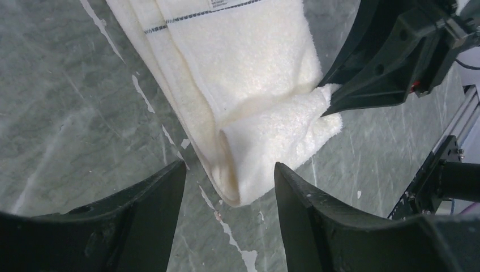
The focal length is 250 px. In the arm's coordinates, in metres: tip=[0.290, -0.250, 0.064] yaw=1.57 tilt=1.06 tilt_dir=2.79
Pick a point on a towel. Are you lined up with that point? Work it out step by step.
Towel: pixel (227, 53)
Where the gripper would land, going straight down: (194, 162)
Error right in the image ≈ 0.019 m
Error up in the image ≈ 0.089 m
Image right, in the arm's axes = (cos(yaw), sin(yaw)) = (cos(1.57), sin(1.57)) = (0.001, 1.000)
Image up, in the arm's axes = (-sin(yaw), cos(yaw)) = (-1.000, 0.001)
Move = error right × image right + error up × image up = 0.019 × (0.001, 1.000) + 0.089 × (-1.000, 0.001) = (-0.089, 0.019) m
Goal = tip + move = (0.290, -0.250) + (-0.089, 0.019) = (0.201, -0.231) m
Length of the move = √((-0.089)² + 0.019²) = 0.091 m
Lined up (within 0.02 m)? 0.091 ≥ 0.02, so no
